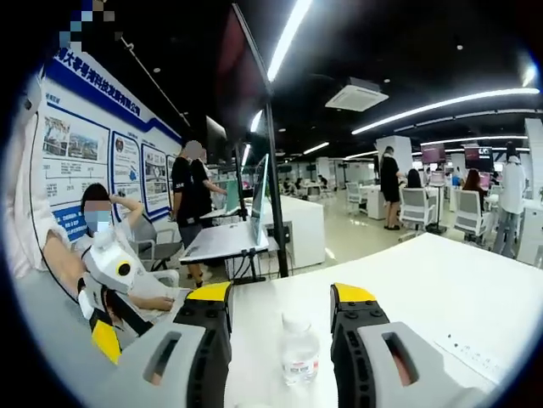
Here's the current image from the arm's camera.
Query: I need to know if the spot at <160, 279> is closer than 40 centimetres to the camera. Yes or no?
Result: No.
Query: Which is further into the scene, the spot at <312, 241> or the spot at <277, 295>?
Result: spot at <312, 241>
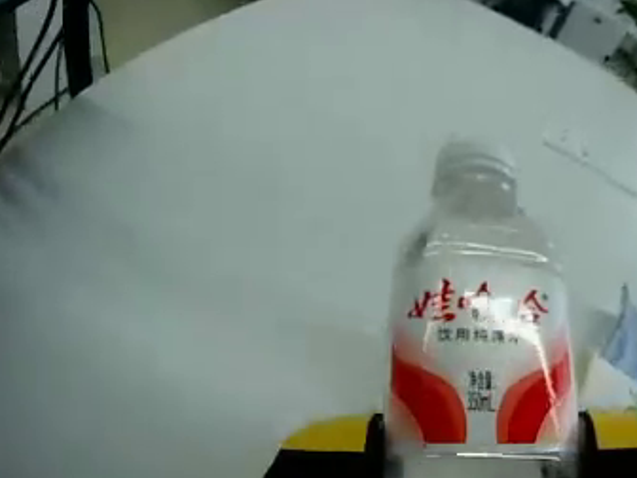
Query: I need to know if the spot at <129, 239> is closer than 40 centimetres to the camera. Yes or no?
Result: Yes.
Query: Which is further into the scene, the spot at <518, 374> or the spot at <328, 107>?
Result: spot at <328, 107>
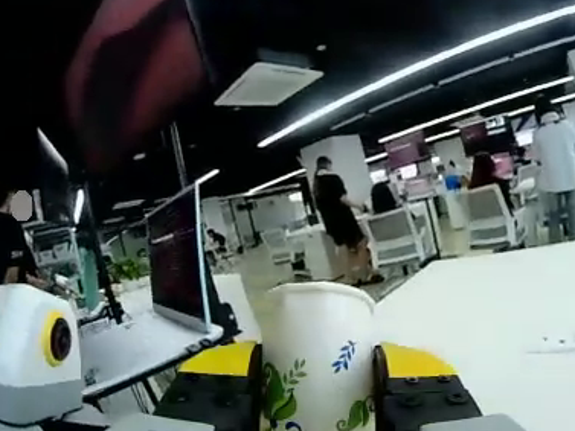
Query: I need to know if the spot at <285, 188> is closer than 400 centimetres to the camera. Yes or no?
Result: No.
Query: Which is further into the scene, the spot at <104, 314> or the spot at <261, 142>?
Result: spot at <261, 142>
